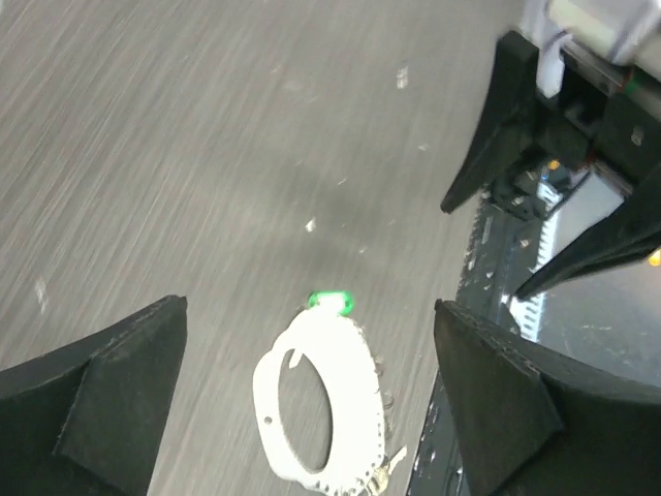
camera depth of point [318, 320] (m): 0.43
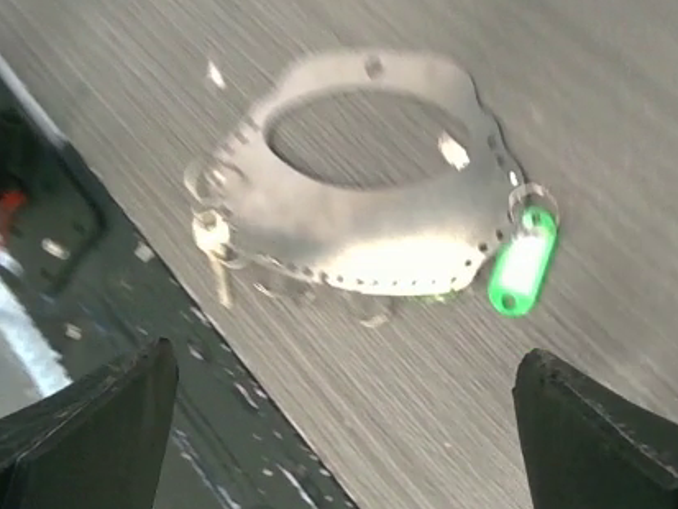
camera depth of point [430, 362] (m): 0.33
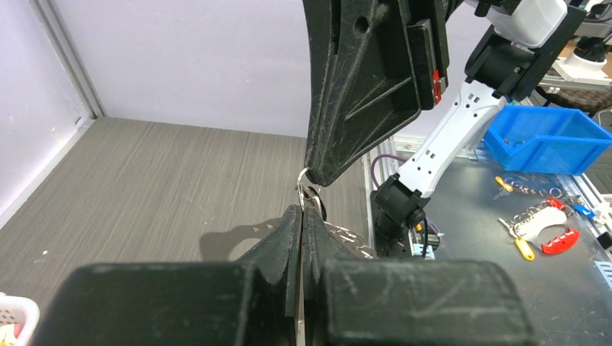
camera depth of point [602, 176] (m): 2.00
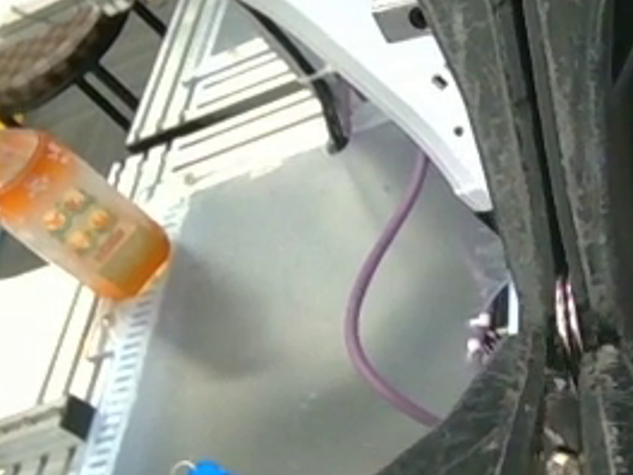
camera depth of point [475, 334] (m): 0.70
